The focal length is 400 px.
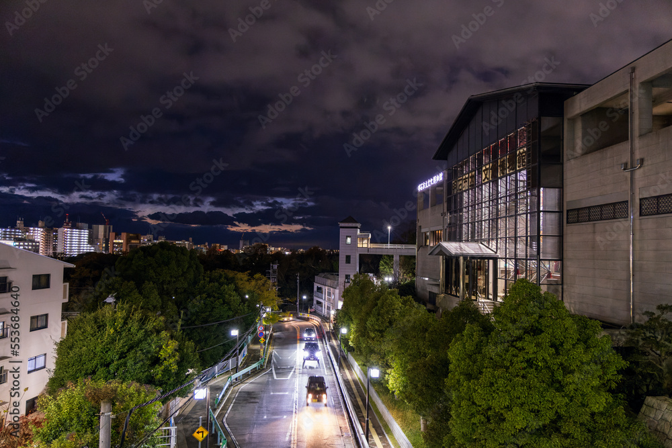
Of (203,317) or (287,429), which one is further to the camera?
(203,317)

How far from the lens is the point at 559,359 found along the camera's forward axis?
11.0 metres

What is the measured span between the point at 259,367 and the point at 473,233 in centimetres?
2487

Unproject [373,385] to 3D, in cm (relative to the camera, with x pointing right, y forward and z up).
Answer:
(286, 3083, -1242)

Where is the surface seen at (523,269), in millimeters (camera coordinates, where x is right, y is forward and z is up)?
(13017, 27859, -3120)

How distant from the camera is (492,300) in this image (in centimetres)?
3192

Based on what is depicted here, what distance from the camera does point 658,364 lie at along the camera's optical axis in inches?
578

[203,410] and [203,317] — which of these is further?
[203,317]

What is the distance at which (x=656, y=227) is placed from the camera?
18.7 meters

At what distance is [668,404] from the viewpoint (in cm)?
1250

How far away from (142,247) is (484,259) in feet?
104

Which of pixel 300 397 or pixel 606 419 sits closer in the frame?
pixel 606 419

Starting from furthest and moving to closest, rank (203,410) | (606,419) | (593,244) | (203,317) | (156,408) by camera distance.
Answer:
(203,317)
(203,410)
(593,244)
(156,408)
(606,419)

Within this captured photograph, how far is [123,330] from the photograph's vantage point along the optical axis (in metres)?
19.9

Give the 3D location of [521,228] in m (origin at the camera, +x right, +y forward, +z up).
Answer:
(13.03, 28.30, -0.33)

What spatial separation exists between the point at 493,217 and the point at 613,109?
11.0 meters

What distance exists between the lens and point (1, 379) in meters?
25.1

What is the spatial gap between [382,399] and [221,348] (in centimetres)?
1974

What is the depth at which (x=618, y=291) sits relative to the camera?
20844 mm

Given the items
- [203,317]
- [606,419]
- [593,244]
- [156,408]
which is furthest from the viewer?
[203,317]

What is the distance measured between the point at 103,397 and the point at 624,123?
1183 inches

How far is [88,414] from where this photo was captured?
45.4ft

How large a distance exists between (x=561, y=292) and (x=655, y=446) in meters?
15.4
